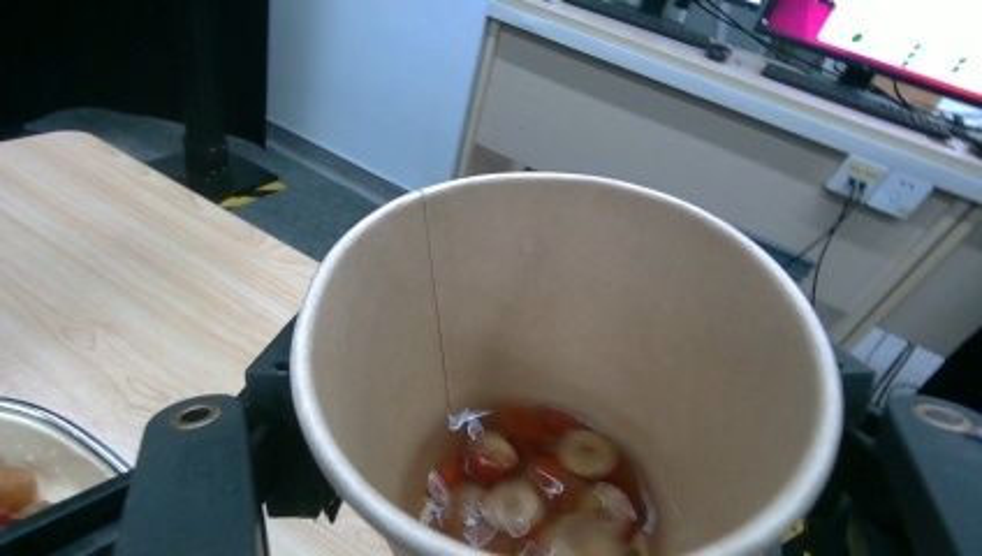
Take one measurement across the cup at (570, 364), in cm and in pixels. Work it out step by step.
Real size ≈ 7.2 cm
Edge pixels: (292, 364), (834, 364)
Size in the image = 834 − 292 = 542 px
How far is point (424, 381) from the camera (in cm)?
11.5
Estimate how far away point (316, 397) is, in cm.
6.4
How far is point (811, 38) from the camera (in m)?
1.34
